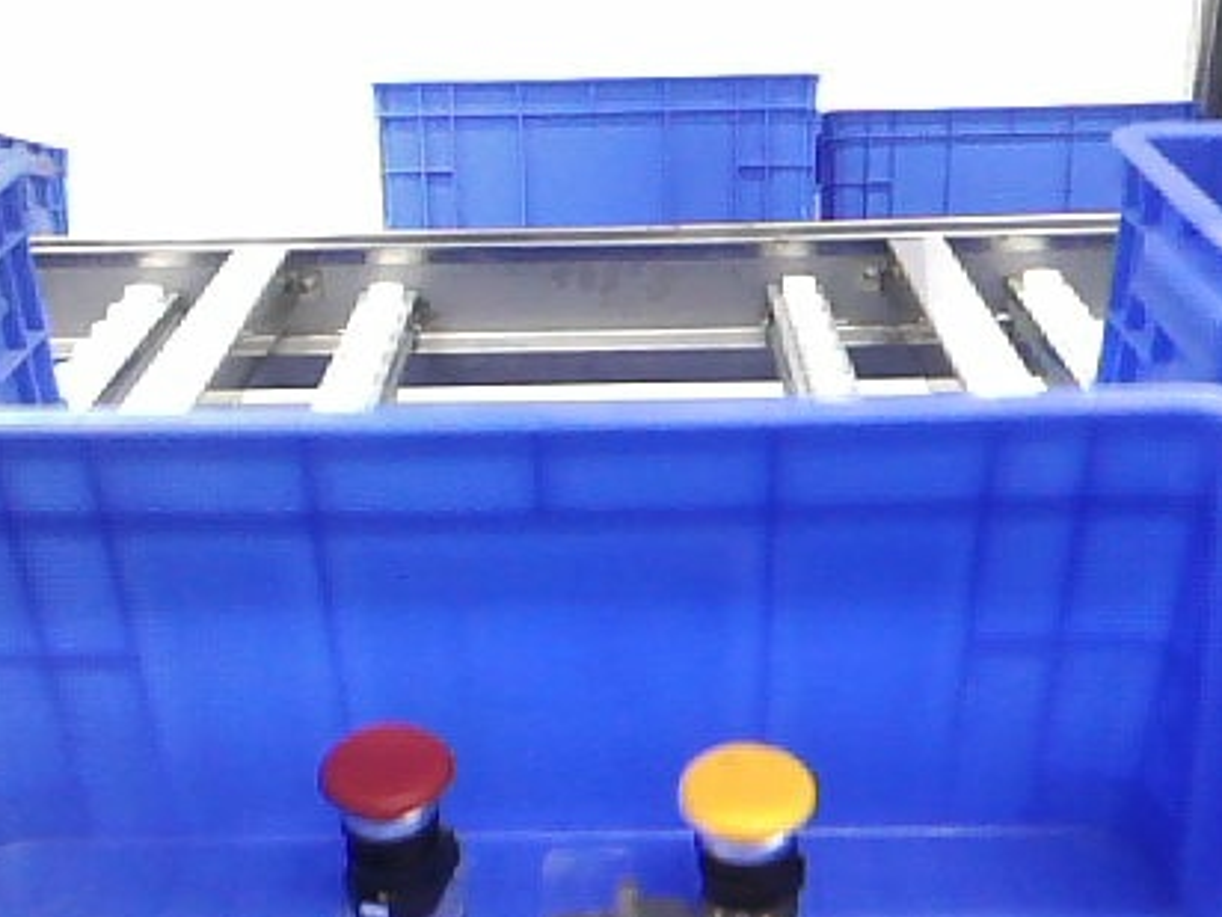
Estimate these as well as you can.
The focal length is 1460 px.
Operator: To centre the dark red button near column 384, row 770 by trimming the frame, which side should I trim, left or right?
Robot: Right.
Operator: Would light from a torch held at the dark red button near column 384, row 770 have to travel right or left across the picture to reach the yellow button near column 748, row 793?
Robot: Right.
